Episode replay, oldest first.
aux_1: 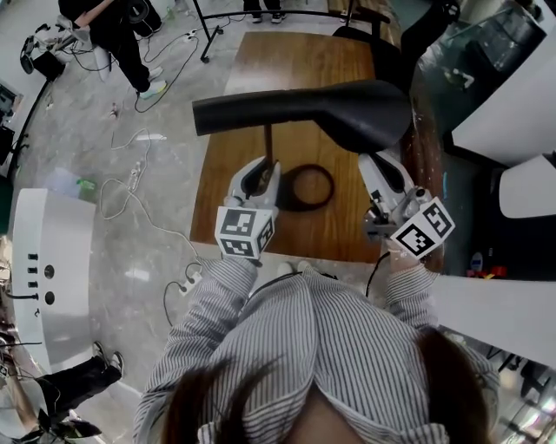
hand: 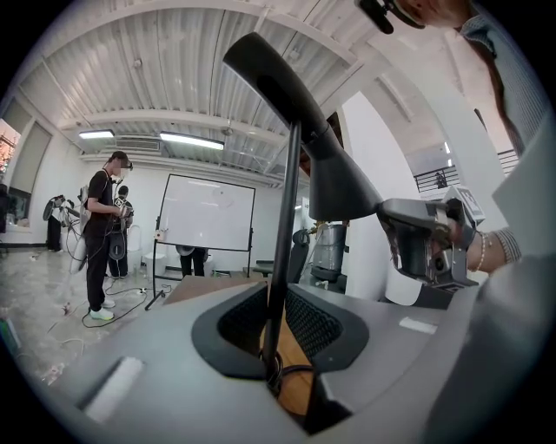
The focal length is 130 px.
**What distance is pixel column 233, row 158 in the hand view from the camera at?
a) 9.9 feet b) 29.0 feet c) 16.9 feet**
a)

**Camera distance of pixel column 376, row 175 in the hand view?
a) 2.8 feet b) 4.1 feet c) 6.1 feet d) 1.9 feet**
b)

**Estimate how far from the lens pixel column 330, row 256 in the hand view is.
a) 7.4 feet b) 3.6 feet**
a)

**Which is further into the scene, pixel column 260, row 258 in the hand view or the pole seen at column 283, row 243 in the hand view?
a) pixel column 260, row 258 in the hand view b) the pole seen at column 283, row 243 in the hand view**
a)

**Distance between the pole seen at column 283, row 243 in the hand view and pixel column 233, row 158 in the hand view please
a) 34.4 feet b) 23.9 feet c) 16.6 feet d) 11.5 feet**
d)

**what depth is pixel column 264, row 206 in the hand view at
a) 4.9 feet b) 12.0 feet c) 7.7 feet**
b)

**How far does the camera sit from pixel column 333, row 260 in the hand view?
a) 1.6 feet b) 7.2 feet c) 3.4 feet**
b)

